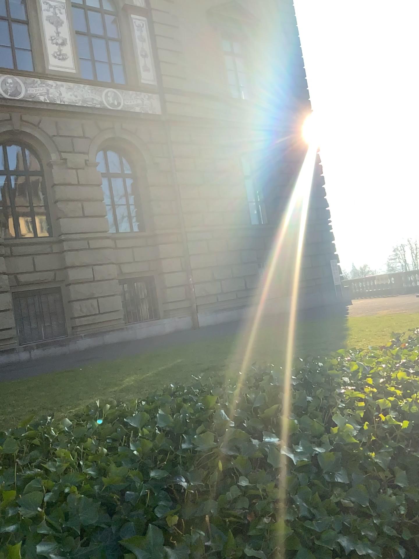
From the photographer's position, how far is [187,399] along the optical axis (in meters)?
1.42

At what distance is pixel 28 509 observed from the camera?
2.87 feet

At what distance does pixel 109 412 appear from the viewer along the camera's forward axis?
1.47 m

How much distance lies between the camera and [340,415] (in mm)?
1266

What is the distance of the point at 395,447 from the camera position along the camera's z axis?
3.80 ft

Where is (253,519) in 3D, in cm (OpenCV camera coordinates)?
(9, 47, 89)

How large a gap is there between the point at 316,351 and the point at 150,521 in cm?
115

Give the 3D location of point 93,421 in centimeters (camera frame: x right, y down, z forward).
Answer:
(-33, 42, 133)

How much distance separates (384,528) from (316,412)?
35 centimetres

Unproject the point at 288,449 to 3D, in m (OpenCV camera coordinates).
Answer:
(0.19, 0.41, 1.08)

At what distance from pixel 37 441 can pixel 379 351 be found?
1289 millimetres

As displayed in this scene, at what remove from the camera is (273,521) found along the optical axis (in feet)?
2.93

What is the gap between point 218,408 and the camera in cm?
127

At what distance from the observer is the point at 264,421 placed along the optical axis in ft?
4.09

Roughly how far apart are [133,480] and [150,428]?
8.1 inches

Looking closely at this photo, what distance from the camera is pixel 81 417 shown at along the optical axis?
1.40 m
